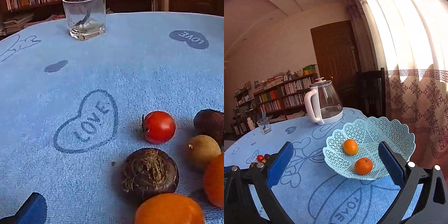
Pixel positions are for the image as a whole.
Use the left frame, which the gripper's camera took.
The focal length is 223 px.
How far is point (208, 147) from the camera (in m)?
0.15
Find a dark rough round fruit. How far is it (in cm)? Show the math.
Position in the image: (149, 175)
Edges: (121, 182), (175, 164)
Apparent span = sqrt((175 - 121)^2 + (182 - 164)^2) = 57 px
Physical span: about 3.8 cm
Distance = focal length * physical span / apparent span = 223 * 3.8 / 57 = 14.9 cm
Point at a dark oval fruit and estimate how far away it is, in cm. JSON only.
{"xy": [218, 126], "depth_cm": 16.1}
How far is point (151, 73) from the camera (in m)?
0.26
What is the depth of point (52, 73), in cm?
26.8
